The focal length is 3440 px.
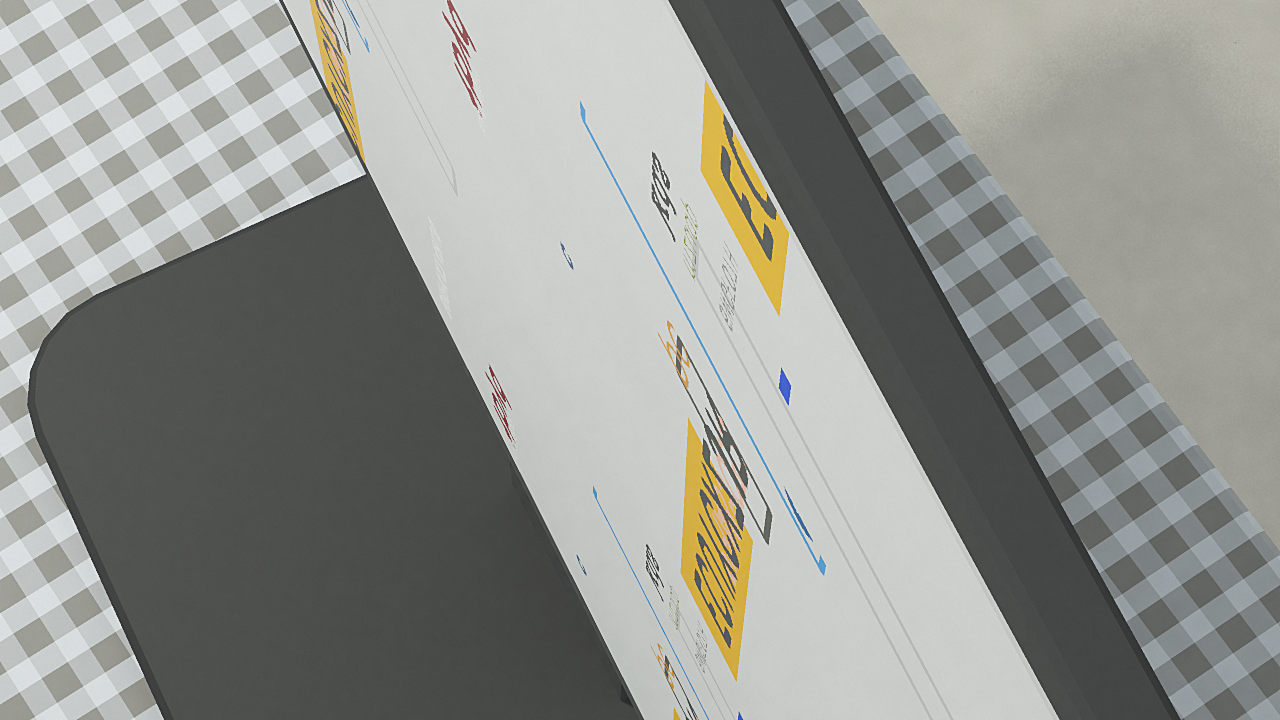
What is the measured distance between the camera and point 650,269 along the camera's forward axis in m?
0.414

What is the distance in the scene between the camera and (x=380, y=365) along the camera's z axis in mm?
770

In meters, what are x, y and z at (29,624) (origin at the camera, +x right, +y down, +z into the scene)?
(-0.135, 0.058, 0.760)

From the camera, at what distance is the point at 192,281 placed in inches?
30.60

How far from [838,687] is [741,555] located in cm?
3.1

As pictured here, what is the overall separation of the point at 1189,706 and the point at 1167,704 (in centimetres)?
45.5

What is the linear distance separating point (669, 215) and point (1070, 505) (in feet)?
1.302

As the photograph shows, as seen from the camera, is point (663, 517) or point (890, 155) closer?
point (663, 517)

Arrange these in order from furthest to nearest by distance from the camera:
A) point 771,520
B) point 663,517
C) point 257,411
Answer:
point 257,411
point 663,517
point 771,520

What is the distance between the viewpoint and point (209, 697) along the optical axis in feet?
2.443

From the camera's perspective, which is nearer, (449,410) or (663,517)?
(663,517)

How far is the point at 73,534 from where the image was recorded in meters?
0.767

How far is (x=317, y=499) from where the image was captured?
760 mm

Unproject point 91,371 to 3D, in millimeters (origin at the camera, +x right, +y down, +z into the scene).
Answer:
(-123, 3, 770)

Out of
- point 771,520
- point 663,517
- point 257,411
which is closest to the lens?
point 771,520

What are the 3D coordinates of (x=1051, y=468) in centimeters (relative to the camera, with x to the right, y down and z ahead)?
(9.2, 2.4, 77.3)

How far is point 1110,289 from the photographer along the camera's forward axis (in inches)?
59.64

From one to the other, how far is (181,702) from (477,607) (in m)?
0.067

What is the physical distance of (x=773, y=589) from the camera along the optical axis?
43.1cm

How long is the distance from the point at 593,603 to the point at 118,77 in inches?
9.51

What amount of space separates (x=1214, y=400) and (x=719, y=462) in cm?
109.6

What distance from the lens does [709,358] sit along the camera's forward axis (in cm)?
40.3

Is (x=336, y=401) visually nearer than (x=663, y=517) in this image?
No
